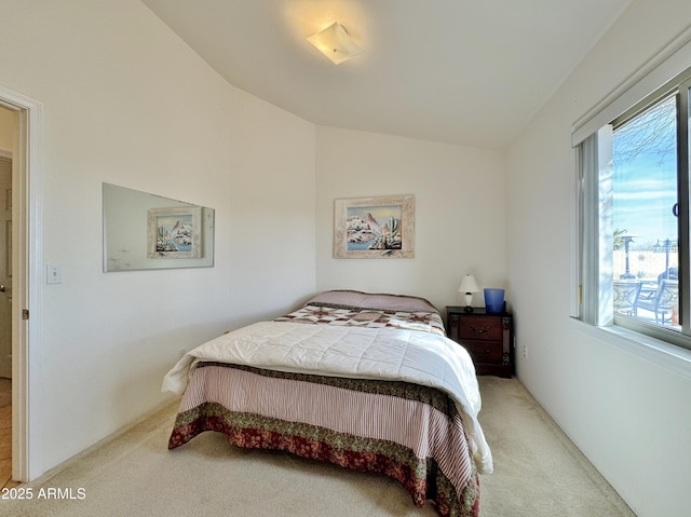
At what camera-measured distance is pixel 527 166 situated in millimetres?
2615

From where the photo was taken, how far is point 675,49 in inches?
44.4

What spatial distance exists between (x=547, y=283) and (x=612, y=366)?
82cm

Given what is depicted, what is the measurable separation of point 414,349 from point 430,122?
225 centimetres

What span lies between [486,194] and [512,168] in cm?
37

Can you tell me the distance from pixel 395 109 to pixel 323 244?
1720 mm

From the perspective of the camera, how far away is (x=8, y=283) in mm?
2693

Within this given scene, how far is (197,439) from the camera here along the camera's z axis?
1880 mm

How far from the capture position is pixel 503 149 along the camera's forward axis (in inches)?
128

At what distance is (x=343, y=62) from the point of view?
86.0 inches

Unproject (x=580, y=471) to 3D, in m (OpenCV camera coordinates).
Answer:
(1.22, 1.11, 1.59)

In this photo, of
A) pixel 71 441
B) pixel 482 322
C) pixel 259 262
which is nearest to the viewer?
pixel 71 441

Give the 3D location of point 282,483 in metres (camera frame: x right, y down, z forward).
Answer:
(-0.31, 1.12, 1.52)

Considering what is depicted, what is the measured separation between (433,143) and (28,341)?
12.1 feet

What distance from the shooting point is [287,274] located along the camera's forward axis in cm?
361

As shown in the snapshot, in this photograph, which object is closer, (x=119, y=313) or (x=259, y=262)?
(x=119, y=313)

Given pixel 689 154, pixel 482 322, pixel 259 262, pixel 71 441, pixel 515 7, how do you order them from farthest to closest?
pixel 259 262
pixel 482 322
pixel 71 441
pixel 515 7
pixel 689 154

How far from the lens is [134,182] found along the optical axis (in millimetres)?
2137

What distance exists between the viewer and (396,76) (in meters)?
2.24

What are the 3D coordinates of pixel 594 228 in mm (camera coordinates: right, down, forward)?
(1394, -169, 1713)

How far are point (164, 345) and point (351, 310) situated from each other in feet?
5.59

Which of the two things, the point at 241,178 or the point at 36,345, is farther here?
the point at 241,178

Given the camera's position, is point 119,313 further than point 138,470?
Yes
